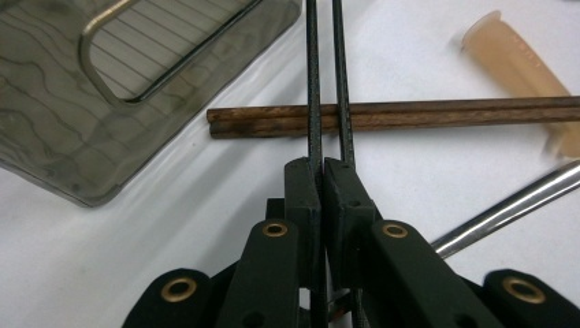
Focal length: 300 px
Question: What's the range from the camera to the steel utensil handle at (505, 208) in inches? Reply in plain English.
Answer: It's roughly 4.8 inches from the lens.

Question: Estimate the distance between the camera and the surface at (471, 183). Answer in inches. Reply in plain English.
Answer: Close to 5.0 inches.

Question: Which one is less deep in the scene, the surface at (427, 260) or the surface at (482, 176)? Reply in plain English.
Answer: That would be the surface at (427, 260).

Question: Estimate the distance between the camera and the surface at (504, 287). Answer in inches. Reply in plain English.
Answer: Maybe 2.1 inches.

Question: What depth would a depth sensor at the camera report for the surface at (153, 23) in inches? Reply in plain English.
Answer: It's about 6.5 inches away.

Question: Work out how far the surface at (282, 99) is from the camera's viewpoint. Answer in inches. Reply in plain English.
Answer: Approximately 5.7 inches.

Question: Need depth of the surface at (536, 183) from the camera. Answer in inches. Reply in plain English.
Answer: The camera is 5.0 inches from the surface at (536, 183).

